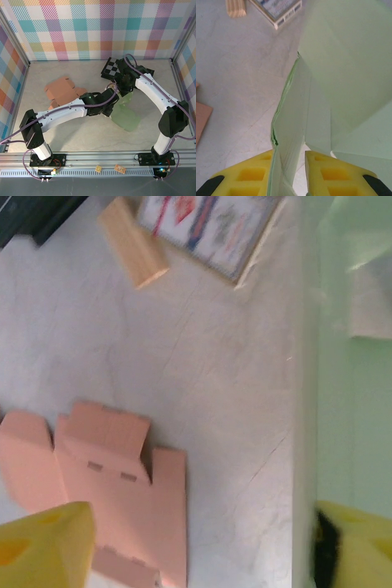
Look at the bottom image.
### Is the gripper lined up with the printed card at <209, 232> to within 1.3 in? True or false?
False.

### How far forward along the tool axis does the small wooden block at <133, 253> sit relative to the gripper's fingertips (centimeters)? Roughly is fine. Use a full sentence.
The forward distance from the fingertips along the approach axis to the small wooden block at <133, 253> is 20 cm.

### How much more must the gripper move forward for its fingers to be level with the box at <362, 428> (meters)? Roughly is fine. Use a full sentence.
Measured along the approach axis, the fingertips are short of the box at <362, 428> by 0.13 m.

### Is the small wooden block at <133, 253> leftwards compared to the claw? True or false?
True.

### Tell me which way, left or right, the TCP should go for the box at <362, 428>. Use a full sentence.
To reach the box at <362, 428>, the hand has to go right.

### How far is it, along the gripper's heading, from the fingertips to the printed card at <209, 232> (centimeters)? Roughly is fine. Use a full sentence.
Moving straight along its axis, the tool tip reaches the level of the printed card at <209, 232> after 17 cm.

